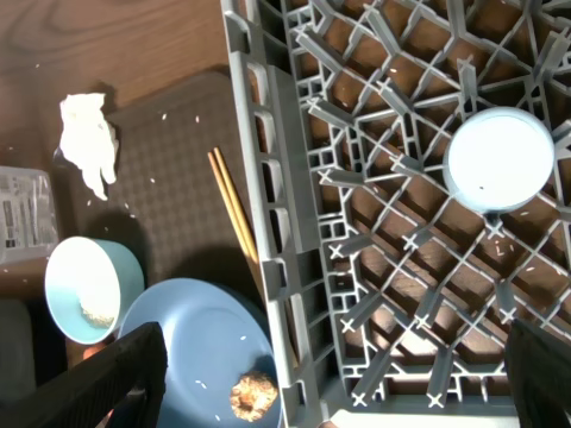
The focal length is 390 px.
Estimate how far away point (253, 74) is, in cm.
33.6
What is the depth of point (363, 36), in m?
0.348
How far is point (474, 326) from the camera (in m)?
0.302
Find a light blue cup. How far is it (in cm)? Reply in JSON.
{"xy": [89, 262], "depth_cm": 45.8}
